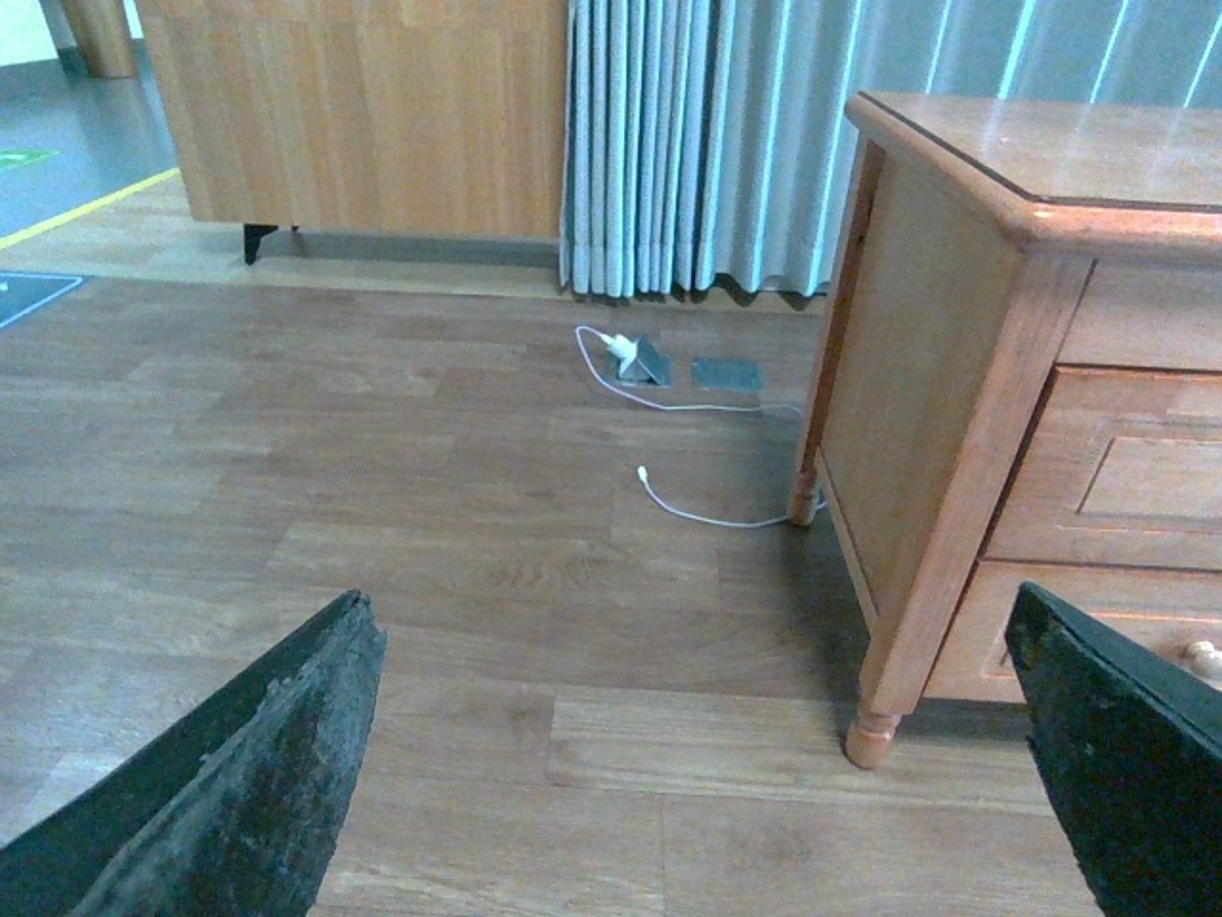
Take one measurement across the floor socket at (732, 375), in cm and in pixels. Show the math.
True size ≈ 12.5 cm
Endpoints: (691, 373), (760, 377)
Size in pixels = √((760 - 691)² + (377 - 373)²) = 69 px
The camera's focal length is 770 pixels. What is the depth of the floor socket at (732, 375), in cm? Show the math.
Depth = focal length × true size / size in pixels = 770 × 12.5 / 69 = 139.5 cm
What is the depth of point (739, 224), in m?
1.610
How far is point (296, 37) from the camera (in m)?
1.475
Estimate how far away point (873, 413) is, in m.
0.698
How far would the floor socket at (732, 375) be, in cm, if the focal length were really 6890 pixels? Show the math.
Depth = focal length × true size / size in pixels = 6890 × 12.5 / 69 = 1248.2 cm
